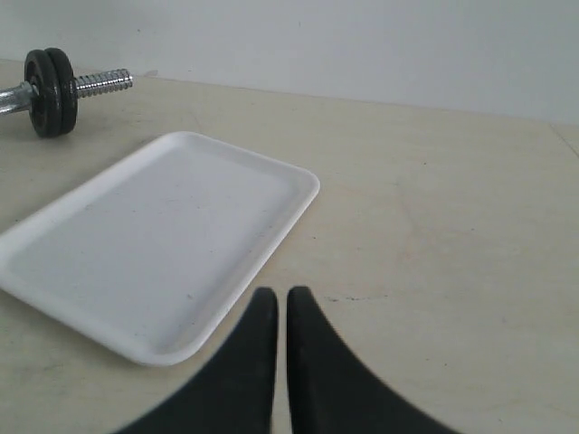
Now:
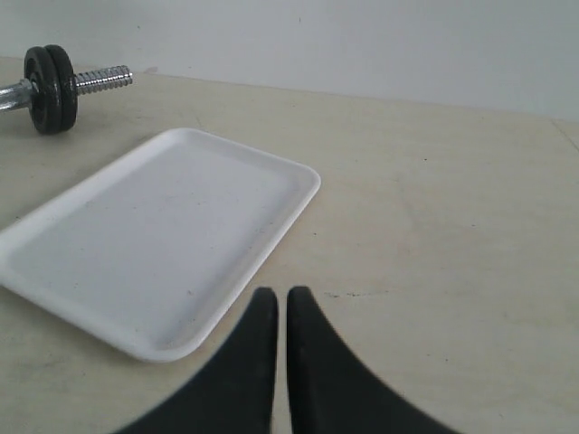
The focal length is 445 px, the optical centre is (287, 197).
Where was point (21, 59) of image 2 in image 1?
[21, 62]
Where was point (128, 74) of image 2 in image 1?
[128, 77]
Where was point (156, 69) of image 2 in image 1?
[156, 72]
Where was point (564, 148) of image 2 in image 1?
[563, 153]
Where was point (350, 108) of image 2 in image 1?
[349, 112]
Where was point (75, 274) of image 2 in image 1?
[74, 277]
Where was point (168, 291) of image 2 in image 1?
[168, 295]
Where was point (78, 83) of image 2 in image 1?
[78, 86]
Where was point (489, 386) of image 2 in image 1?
[489, 391]
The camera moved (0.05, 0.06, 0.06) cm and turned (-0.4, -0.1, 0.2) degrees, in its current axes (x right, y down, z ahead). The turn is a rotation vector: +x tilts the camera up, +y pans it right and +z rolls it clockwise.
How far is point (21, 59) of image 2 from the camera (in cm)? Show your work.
In image 1: (21, 62)
Lens distortion: small
Without the rotation = (21, 62) rotated by (0.4, 0.1, -0.2) degrees = (21, 60)
Disparity in y = 60 - 59 = 1 px, too small to triangulate
Depth by eye: about 67.8 cm
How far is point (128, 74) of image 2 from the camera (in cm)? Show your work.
In image 1: (128, 77)
Lens distortion: small
Without the rotation = (128, 77) rotated by (0.4, 0.1, -0.2) degrees = (128, 74)
Disparity in x = 128 - 128 = 0 px, too small to triangulate
Depth by eye: about 52.9 cm
